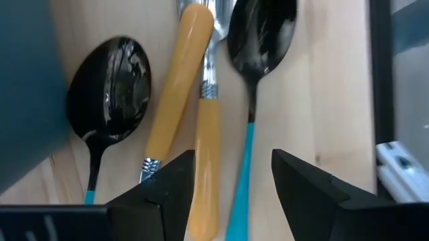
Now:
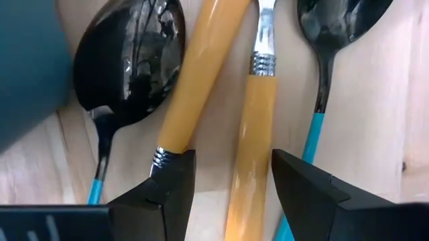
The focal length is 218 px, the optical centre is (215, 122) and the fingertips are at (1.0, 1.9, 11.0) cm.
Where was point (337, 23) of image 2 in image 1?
[253, 62]
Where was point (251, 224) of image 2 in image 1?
[211, 210]
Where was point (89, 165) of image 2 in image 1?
[75, 184]
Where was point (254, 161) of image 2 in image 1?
[209, 162]
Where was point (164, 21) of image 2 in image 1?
[133, 63]
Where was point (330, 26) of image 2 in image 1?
[249, 64]
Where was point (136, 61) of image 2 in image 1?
[113, 94]
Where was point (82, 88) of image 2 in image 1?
[75, 118]
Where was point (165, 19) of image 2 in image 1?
[133, 61]
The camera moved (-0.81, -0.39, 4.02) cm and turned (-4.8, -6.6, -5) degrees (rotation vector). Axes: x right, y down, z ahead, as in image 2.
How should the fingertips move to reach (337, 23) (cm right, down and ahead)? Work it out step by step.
Match in image 1: (253, 62)
Lens distortion: small
Without the rotation = (253, 62) rotated by (4.8, 6.6, 5) degrees = (287, 45)
Shift in x = 287 - 337 = -50 px
Pixels from centre = 287 - 215 = 72 px
Depth = (focal length · move right - pixels from centre · move ahead) / shift = (218 · (-0.81) - 72 · 4.02) / (-50) = (-176.58 - 289.44) / (-50) = -466.02 / (-50) = 9.3 cm
Right of the camera = (x - centre x) · depth / focal length = (337 - 215) · 9.3 / 218 = 5.2 cm
Down from the camera = (y - centre y) · depth / focal length = (23 - 122) · 9.3 / 218 = -4.2 cm
Offset = (right, down, depth) - fingertips = (5.2, -4.2, 9.3) - (1.0, 1.9, 11.0) = (4.2, -6.1, -1.7) cm
Would the fingertips close on that exact spot? no
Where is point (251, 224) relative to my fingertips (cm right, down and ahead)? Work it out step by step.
Match in image 1: (211, 210)
Lens distortion: small
Without the rotation = (211, 210) rotated by (4.8, 6.6, 5) degrees = (229, 190)
Shift in y = 190 - 224 = -34 px
Pixels from centre = 190 - 122 = 68 px
Depth = (focal length · move down - pixels from centre · move ahead) / shift = (218 · (-0.39) - 68 · 4.02) / (-34) = (-85.02 - 273.36) / (-34) = -358.38 / (-34) = 10.5 cm
Right of the camera = (x - centre x) · depth / focal length = (251 - 215) · 10.5 / 218 = 1.7 cm
Down from the camera = (y - centre y) · depth / focal length = (224 - 122) · 10.5 / 218 = 4.9 cm
Offset = (right, down, depth) - fingertips = (1.7, 4.9, 10.5) - (1.0, 1.9, 11.0) = (0.7, 3.0, -0.5) cm
Would the fingertips close on that exact spot? no
